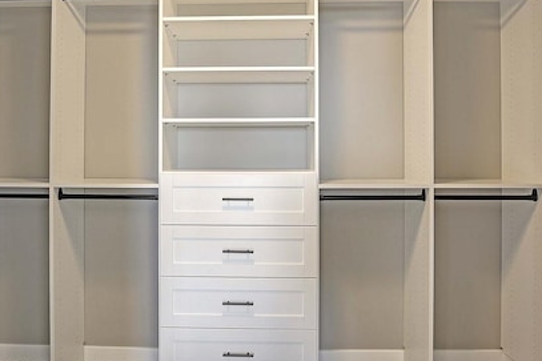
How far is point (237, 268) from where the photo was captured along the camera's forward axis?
2.53 m

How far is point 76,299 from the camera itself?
2.91m

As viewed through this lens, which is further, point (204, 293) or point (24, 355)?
point (24, 355)

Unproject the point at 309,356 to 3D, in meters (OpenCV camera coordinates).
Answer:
(0.18, 0.82, 2.56)

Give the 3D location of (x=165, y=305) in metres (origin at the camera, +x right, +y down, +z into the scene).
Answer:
(-0.50, 0.59, 2.54)

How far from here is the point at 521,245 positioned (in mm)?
2862

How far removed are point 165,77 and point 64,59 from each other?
0.55 metres

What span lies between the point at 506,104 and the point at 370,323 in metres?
1.43

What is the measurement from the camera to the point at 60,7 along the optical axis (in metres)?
2.57

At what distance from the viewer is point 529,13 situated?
107 inches

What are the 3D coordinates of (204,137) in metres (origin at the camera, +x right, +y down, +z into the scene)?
(-0.38, -0.24, 3.01)

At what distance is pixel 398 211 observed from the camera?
3.04 meters

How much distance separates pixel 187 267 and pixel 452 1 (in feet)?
6.65

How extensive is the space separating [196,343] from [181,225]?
22.0 inches

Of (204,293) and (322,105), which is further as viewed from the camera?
(322,105)

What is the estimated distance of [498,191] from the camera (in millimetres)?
3066

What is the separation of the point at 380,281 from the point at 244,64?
1.45 m

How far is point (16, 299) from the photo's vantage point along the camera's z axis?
304 cm

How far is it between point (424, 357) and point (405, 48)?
1.61 meters

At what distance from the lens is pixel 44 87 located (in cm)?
299

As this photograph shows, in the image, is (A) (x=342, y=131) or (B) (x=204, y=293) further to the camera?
(A) (x=342, y=131)
